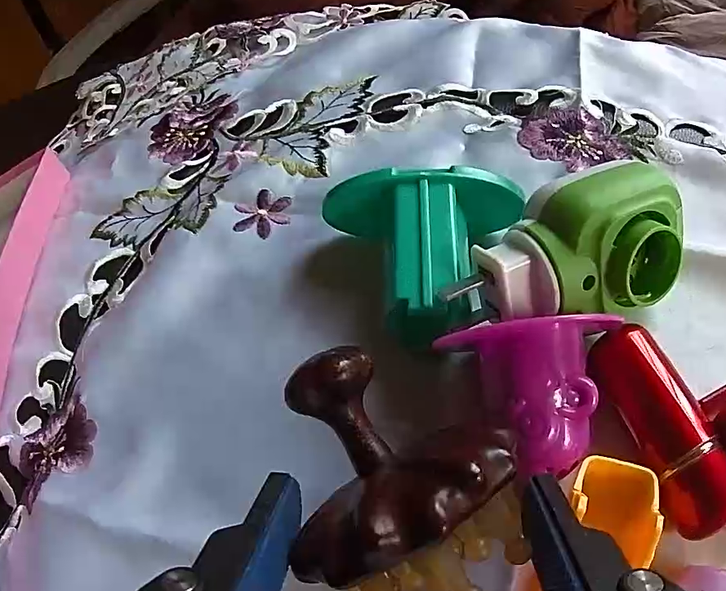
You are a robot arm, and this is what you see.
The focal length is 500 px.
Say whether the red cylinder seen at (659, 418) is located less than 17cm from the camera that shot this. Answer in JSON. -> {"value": true}
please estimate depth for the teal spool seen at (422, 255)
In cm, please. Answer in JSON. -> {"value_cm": 15.8}
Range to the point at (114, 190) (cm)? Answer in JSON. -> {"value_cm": 27.7}
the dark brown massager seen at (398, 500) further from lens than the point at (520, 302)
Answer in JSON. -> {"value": false}
